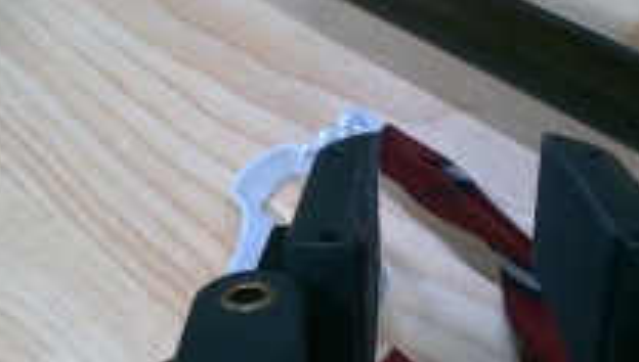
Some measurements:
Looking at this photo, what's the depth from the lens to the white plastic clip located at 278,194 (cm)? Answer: 16.6 cm
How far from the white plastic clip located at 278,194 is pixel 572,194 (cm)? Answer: 9.2 cm
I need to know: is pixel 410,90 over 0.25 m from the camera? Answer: no
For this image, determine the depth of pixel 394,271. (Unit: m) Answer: 0.148 m
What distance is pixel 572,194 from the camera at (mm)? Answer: 85 mm
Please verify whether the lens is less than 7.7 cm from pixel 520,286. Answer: no
